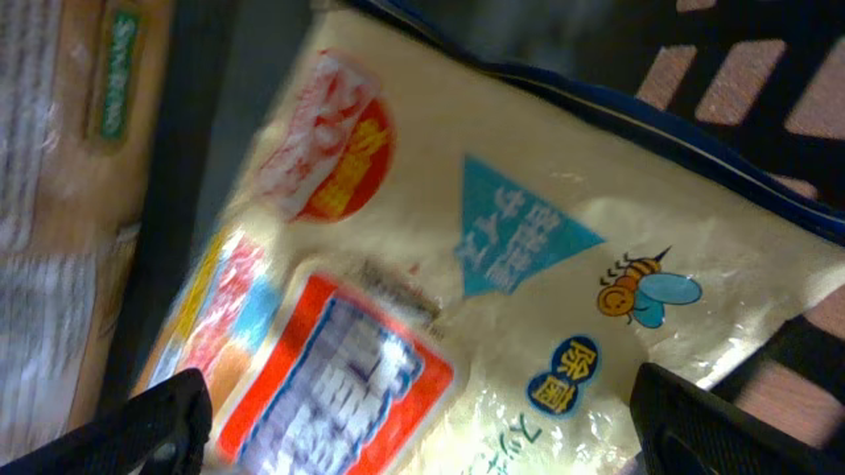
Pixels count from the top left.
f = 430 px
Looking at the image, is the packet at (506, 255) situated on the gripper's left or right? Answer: right
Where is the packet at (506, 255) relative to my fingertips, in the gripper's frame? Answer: right 1.9 cm, then up 2.7 cm, then forward 1.3 cm
